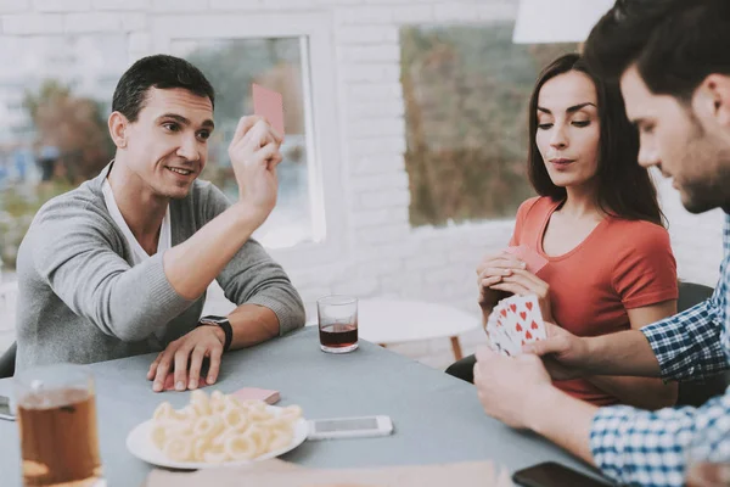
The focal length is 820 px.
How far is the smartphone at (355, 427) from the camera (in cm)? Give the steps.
Edge pixels: (308, 430), (393, 425)
Real size across the view: about 12.9 cm
Apparent size = sqrt((393 - 308)^2 + (430 - 425)^2) = 85 px
Distance = focal length * real size / apparent size = 820 * 12.9 / 85 = 124.4 cm
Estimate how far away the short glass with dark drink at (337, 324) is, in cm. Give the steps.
Edge pixels: (337, 296), (337, 353)
Real size across the view: about 12.0 cm
Apparent size = 353 - 296 = 57 px
Distance = focal length * real size / apparent size = 820 * 12.0 / 57 = 172.6 cm
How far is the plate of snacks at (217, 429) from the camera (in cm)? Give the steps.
Edge pixels: (129, 433), (308, 431)
Real size across the view: about 24.8 cm
Apparent size = sqrt((308 - 129)^2 + (433 - 431)^2) = 179 px
Distance = focal length * real size / apparent size = 820 * 24.8 / 179 = 113.6 cm
